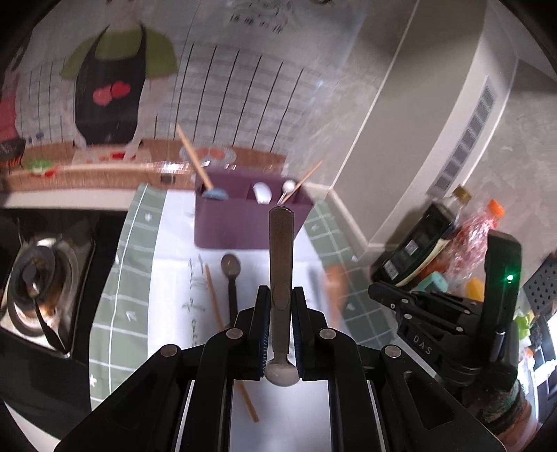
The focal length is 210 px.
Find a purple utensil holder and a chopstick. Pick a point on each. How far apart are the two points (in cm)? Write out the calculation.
Purple utensil holder: pixel (235, 223), depth ≈ 31.9 cm
Chopstick: pixel (208, 272), depth ≈ 31.2 cm
Offset across the image ≈ 8.5 cm
Depth offset = 31.9 - 31.2 = 0.7 cm
Distance = √(offset across the image² + depth offset²) = √(8.5² + 0.7²) = 8.5 cm
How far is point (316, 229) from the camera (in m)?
0.46
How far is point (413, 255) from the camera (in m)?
0.33
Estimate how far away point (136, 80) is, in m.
0.24
